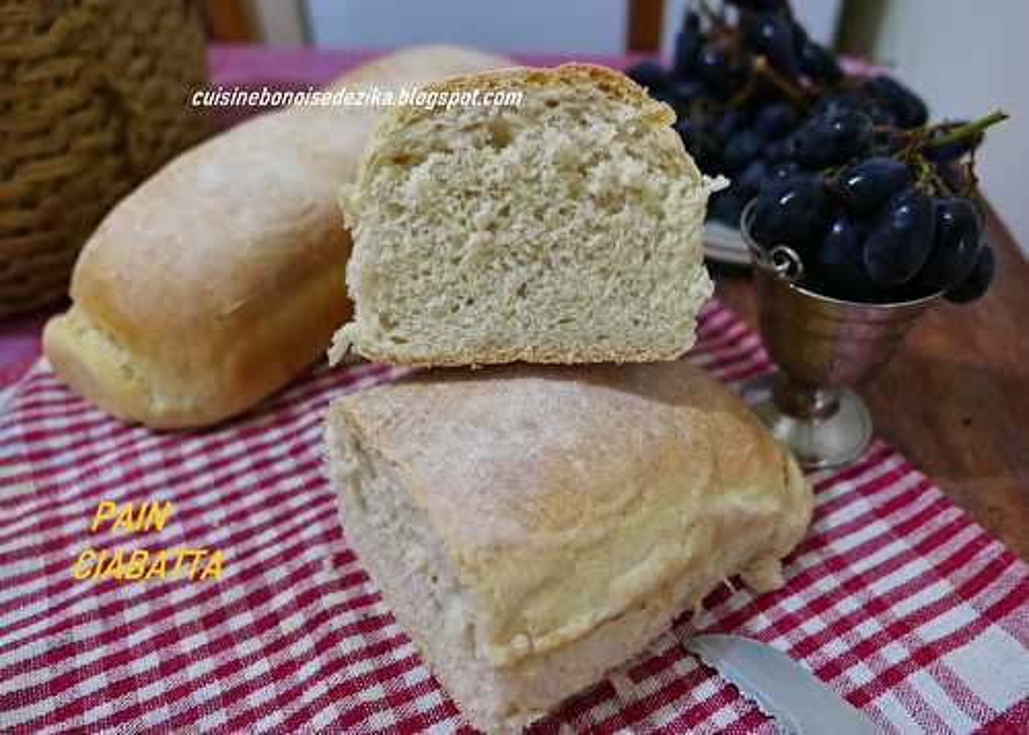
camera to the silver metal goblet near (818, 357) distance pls It's about 0.364 meters away.
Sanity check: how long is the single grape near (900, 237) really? I make the single grape near (900, 237) about 0.026 meters.
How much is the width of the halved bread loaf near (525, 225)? About 0.090 meters, judging by the image.
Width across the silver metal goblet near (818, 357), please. Roughly 0.061 meters.
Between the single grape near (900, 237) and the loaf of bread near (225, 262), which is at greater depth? The loaf of bread sits farther back.
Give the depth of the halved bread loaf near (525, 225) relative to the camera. Around 0.323 meters.
